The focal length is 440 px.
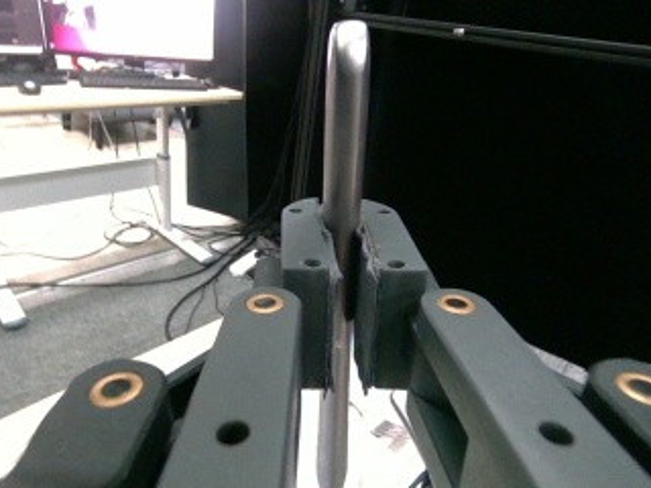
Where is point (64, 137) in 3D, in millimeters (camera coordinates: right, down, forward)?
(-1976, -807, 3237)

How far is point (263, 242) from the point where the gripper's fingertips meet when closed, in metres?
2.118

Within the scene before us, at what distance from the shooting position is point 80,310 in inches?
61.92

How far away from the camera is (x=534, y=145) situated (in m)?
1.021

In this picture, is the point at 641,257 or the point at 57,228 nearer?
the point at 641,257

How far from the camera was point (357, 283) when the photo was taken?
0.099 m

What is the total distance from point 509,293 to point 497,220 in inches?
7.51

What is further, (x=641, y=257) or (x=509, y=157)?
(x=509, y=157)

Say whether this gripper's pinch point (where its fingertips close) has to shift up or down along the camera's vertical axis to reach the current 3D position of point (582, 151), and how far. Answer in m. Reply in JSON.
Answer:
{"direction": "up", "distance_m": 0.193}

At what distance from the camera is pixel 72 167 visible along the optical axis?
1.768 meters

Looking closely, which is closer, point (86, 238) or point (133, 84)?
point (133, 84)

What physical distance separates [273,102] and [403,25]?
2.993 feet

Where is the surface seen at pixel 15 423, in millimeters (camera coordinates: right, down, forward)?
(-309, 179, 423)

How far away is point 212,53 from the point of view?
1751mm

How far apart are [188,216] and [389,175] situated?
146.1 centimetres

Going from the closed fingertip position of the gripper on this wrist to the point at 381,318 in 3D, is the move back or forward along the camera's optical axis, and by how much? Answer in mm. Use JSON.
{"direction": "back", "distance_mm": 22}

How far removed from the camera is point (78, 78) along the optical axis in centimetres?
166.8

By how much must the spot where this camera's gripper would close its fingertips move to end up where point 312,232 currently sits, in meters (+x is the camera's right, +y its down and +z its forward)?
(-0.003, 0.002, -0.011)

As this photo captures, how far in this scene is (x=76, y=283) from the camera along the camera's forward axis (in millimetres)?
1713

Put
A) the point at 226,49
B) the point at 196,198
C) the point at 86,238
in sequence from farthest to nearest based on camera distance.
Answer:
the point at 196,198, the point at 86,238, the point at 226,49

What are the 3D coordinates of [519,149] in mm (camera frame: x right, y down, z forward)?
(451, -220, 1045)

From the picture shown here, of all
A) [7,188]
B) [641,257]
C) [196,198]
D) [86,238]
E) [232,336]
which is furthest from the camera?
[196,198]

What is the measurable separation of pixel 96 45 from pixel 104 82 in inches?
5.26

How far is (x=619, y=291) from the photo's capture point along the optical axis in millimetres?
976

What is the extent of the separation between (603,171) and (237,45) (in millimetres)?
1486

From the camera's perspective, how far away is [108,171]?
1881 mm

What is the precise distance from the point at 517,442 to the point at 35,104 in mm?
1676
